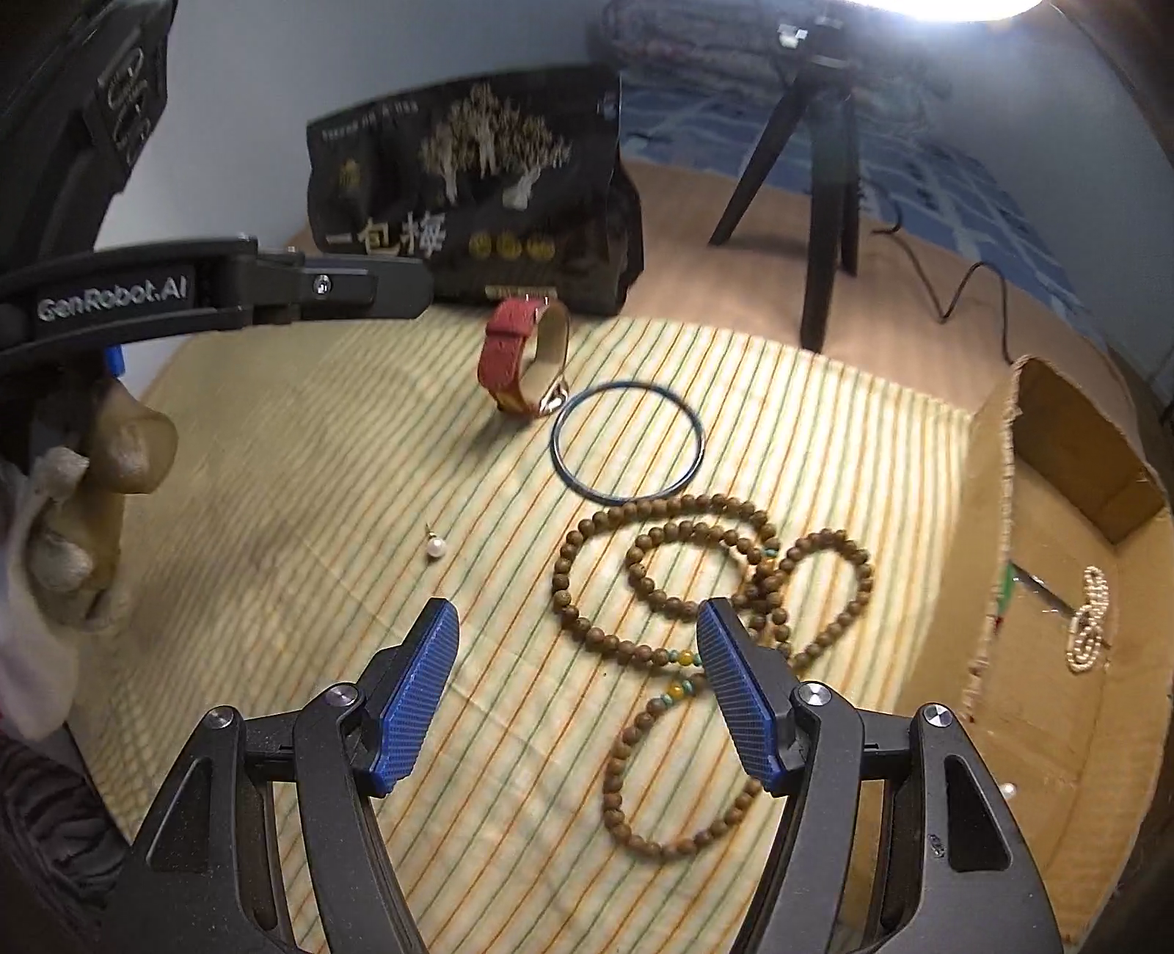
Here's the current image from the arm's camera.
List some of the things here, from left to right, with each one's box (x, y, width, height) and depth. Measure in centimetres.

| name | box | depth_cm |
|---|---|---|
| black plastic package | [307, 65, 336, 250] | 20.0 |
| red watch | [478, 297, 91, 121] | 22.1 |
| brown wooden bead necklace | [552, 494, 321, 367] | 15.8 |

